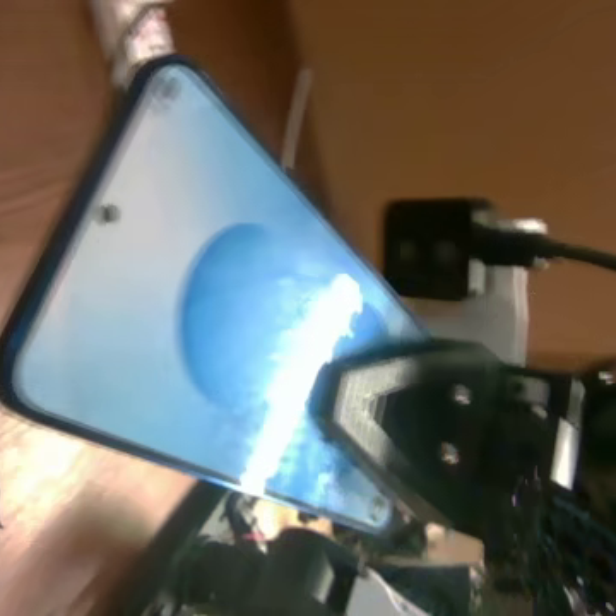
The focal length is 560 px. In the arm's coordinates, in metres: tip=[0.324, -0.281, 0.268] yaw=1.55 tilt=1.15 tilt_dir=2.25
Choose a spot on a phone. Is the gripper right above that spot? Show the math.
Phone: pixel (201, 293)
Going straight down, the gripper lands: left of the picture
Error right in the picture ≈ 0.009 m
Error up in the picture ≈ 0.040 m
Picture right, in the arm's axes = (cos(yaw), sin(yaw)) = (cos(1.55), sin(1.55)) = (0.021, 1.000)
Picture up, in the arm's axes = (-sin(yaw), cos(yaw)) = (-1.000, 0.021)
Move = error right × picture right + error up × picture up = 0.009 × (0.021, 1.000) + 0.040 × (-1.000, 0.021) = (-0.040, 0.010) m
Target = tip + move = (0.324, -0.281) + (-0.040, 0.010) = (0.284, -0.271) m
Distance to move = √((-0.040)² + 0.010²) = 0.041 m
Lined up (within 0.02 m)? 0.041 ≥ 0.02, so no
